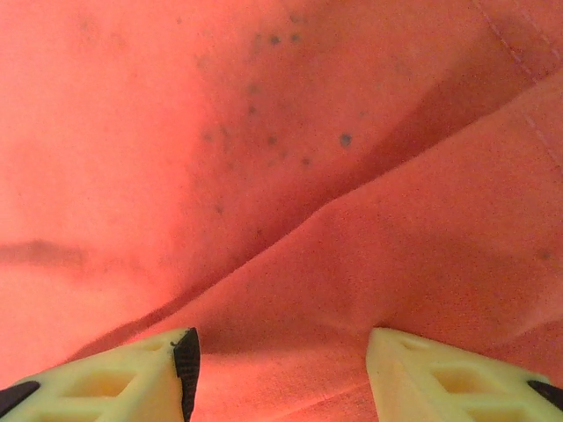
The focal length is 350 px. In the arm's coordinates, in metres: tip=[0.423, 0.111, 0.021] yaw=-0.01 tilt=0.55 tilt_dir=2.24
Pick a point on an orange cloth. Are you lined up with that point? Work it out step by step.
Orange cloth: pixel (403, 208)
Spot straight below the gripper: (284, 344)
Offset right in the image ≈ 0.031 m
Offset up in the image ≈ 0.037 m
Image right, in the arm's axes = (cos(yaw), sin(yaw)) = (cos(-0.01), sin(-0.01)) = (1.000, -0.010)
Image up, in the arm's axes = (-sin(yaw), cos(yaw)) = (0.010, 1.000)
Move = offset right * image right + offset up * image up = 0.031 * (1.000, -0.010) + 0.037 * (0.010, 1.000) = (0.031, 0.037) m
Target = tip + move = (0.423, 0.111) + (0.031, 0.037) = (0.454, 0.148) m
Distance to move = sqrt(0.031^2 + 0.037^2) = 0.048 m
Lined up (within 0.02 m)? 0.048 >= 0.02, so no
